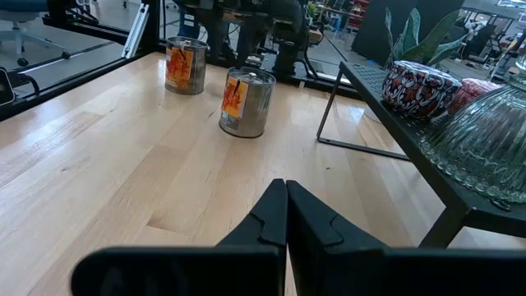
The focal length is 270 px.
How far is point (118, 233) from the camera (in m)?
0.233
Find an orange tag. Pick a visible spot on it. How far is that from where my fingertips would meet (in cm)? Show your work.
Where the fingertips would meet: pixel (289, 194), depth: about 10.9 cm
Orange tag: pixel (236, 89), depth: about 37.7 cm
Forward = object depth - fingertip depth = 37.7 - 10.9 = 26.8 cm
Right of the fingertips: about -4.9 cm
Down from the fingertips: about -10.3 cm
Total distance = sqrt(forward^2 + right^2 + down^2) = sqrt(26.8^2 + (-4.9)^2 + (-10.3)^2) = 29.1 cm
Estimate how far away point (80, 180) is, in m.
0.272
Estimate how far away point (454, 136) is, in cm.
18.7
